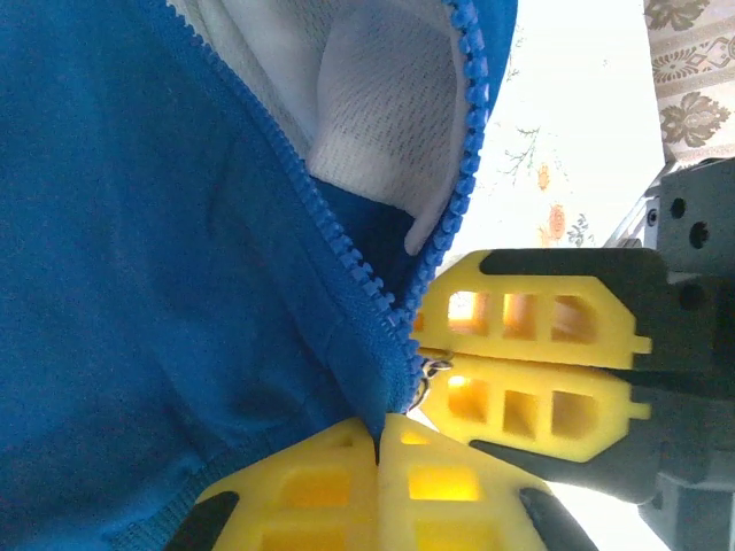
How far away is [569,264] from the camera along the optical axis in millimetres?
101

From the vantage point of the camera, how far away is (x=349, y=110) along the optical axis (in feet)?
0.337

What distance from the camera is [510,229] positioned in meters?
0.298

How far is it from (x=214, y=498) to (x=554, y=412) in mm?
76

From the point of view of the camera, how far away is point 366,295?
85 millimetres

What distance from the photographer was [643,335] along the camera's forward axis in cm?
9.4

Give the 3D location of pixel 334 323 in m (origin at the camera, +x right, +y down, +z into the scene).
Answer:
(-0.007, 0.009, 0.089)

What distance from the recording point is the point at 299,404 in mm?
111

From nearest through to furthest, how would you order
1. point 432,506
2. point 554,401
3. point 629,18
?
point 432,506, point 554,401, point 629,18

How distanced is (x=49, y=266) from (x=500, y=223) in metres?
0.246

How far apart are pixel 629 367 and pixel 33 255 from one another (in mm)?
140

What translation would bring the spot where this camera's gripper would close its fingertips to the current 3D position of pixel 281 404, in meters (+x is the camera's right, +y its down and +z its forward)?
(-0.025, -0.002, 0.020)

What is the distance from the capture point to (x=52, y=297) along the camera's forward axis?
0.109 m

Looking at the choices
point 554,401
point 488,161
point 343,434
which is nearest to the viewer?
point 343,434

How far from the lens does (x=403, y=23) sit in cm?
9.8

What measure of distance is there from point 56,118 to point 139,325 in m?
0.055

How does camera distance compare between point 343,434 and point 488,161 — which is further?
point 488,161

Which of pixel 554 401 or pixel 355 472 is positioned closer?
pixel 355 472

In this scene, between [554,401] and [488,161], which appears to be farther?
[488,161]

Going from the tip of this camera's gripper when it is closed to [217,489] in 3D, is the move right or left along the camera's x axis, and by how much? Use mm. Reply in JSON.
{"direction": "left", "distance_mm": 24}

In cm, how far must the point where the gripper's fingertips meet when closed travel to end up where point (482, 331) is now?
3.6

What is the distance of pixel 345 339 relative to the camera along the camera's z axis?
87 mm

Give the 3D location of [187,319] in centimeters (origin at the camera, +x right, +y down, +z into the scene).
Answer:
(-4.9, 1.2, 11.9)

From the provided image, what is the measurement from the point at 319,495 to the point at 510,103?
29.0 centimetres

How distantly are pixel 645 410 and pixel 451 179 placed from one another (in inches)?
2.50

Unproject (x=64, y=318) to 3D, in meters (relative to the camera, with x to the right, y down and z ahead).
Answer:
(-0.076, 0.011, 0.110)

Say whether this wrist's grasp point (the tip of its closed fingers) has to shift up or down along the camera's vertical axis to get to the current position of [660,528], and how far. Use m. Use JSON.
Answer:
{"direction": "down", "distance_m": 0.032}
